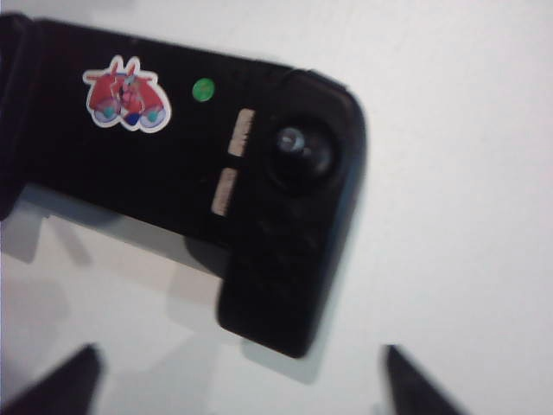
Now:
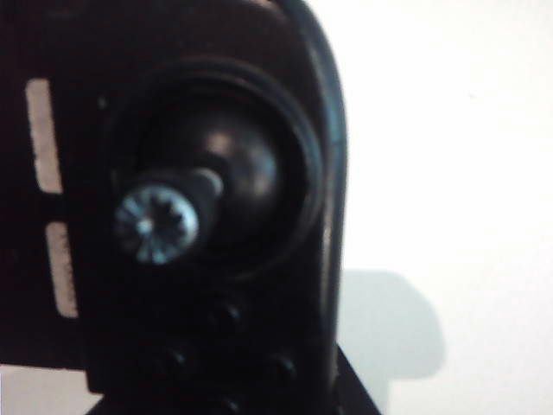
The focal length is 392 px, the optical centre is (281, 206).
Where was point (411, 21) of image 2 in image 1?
[456, 95]
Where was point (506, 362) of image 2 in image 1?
[489, 322]
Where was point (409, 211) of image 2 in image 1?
[438, 199]
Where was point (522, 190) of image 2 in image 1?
[509, 199]
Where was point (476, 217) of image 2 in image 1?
[479, 211]
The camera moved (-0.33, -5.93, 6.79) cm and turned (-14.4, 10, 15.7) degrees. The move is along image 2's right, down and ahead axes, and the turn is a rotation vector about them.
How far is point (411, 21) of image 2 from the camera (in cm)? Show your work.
Match in image 1: (456, 95)
Lens distortion: small
Without the rotation = (456, 95) rotated by (14.4, -10, -15.7) degrees = (344, -50)
Parallax in y = -50 − 21 = -71 px
Pixels from centre = -50 − 206 = -256 px
Depth = (focal length × move down − pixels from centre × move ahead) ÷ parallax = (392 × (-5.93) − (-256) × 6.79) ÷ (-71) = (-2324.56 − (-1738.24)) ÷ (-71) = -586.32 ÷ (-71) = 8.3 cm
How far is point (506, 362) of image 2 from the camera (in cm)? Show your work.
Match in image 1: (489, 322)
Lens distortion: small
Without the rotation = (489, 322) rotated by (14.4, -10, -15.7) degrees = (413, 171)
Parallax in y = 171 − 362 = -191 px
Pixels from centre = 171 − 206 = -35 px
Depth = (focal length × move down − pixels from centre × move ahead) ÷ parallax = (392 × (-5.93) − (-35) × 6.79) ÷ (-191) = (-2324.56 − (-237.65)) ÷ (-191) = -2086.91 ÷ (-191) = 10.9 cm
